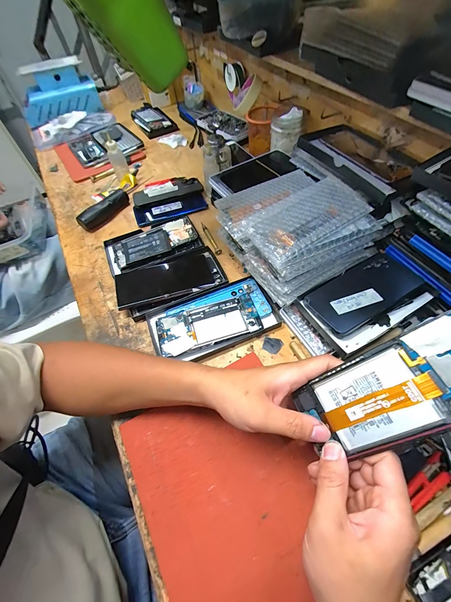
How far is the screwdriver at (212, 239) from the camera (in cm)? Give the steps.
Opposite edges: (201, 224), (220, 254)
True size across the line of sight ≈ 7.3 cm
Size in the image = √((220 - 201)² + (254 - 224)²) = 36 px
Focal length ≈ 260 px
Depth = focal length × true size / size in the image = 260 × 7.3 / 36 = 52.7 cm
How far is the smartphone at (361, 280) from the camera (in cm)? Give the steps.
Opposite edges: (319, 319), (407, 268)
True size across the line of sight ≈ 14.8 cm
Size in the image = √((407 - 319)² + (319 - 268)²) = 102 px
Depth = focal length × true size / size in the image = 260 × 14.8 / 102 = 37.7 cm
